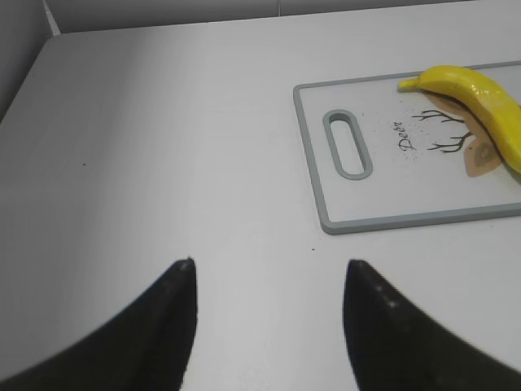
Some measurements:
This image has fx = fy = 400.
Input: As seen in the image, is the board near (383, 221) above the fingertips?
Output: Yes.
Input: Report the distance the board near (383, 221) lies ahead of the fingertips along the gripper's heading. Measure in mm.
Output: 246 millimeters.
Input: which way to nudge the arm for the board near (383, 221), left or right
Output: Right.
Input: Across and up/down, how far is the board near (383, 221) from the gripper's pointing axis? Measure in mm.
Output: Right by 112 millimeters / down by 95 millimeters.
